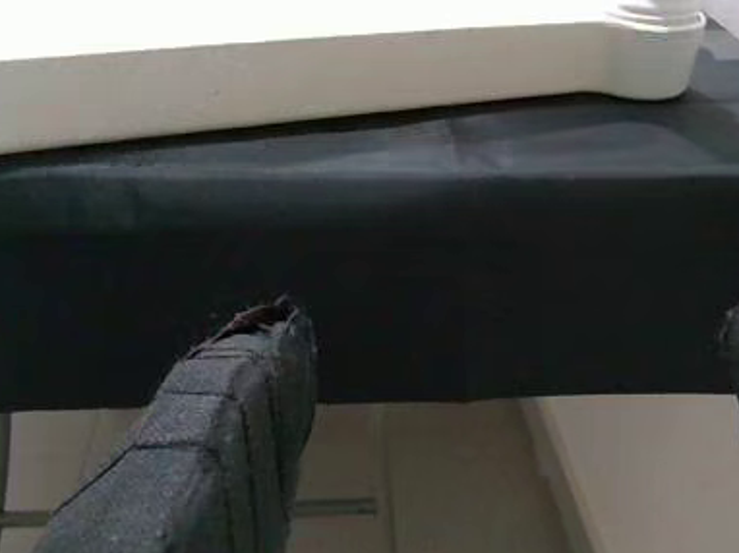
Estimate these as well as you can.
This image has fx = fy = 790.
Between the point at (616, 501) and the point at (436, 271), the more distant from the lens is the point at (616, 501).
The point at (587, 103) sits 0.353 m from the camera.
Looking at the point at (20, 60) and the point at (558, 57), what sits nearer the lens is the point at (20, 60).
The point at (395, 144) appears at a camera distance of 0.311 m.
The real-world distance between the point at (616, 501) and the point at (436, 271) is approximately 0.692 m.
